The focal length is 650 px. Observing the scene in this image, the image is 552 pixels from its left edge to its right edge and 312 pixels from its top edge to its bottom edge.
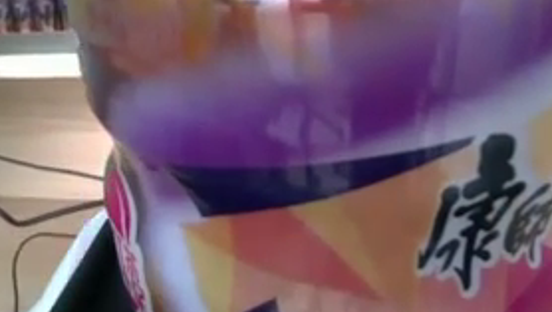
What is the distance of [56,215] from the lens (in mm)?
671

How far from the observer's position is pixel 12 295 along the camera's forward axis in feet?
1.76

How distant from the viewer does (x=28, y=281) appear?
556 millimetres

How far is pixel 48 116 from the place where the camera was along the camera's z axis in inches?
27.04
